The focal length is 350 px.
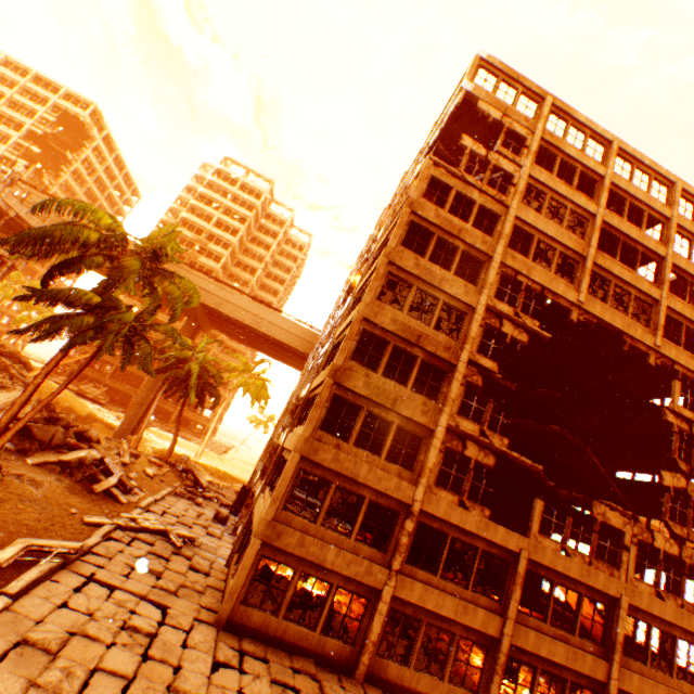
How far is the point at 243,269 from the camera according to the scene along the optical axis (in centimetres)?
7094

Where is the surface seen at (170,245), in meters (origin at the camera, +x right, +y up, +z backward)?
(-7.81, 4.49, -15.38)

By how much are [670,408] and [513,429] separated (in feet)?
24.5

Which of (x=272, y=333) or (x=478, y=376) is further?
(x=272, y=333)

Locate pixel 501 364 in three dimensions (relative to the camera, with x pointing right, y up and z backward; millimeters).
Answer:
(9338, -1081, -20969)

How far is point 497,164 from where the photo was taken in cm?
1858

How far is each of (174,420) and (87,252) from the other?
50769 mm

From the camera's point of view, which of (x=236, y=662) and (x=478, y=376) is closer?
(x=236, y=662)

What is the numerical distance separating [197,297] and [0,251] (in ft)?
74.2

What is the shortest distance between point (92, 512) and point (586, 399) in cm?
3207

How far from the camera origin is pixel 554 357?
76.5ft

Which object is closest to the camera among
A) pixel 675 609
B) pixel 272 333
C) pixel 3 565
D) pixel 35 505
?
pixel 3 565

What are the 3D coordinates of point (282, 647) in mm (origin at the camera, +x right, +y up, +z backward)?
(-2093, -9763, -11258)

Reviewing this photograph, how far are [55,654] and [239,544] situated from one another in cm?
888

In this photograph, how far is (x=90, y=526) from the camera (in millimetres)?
13766

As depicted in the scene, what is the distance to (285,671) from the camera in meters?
10.1

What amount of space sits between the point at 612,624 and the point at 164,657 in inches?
661

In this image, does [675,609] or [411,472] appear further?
[675,609]

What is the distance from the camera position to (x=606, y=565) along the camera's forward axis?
48.4 feet

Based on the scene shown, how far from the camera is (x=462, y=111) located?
20547 mm

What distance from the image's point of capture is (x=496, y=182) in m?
20.4

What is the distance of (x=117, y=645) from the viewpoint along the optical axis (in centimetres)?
828

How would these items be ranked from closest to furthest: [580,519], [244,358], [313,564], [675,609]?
[313,564] → [675,609] → [580,519] → [244,358]
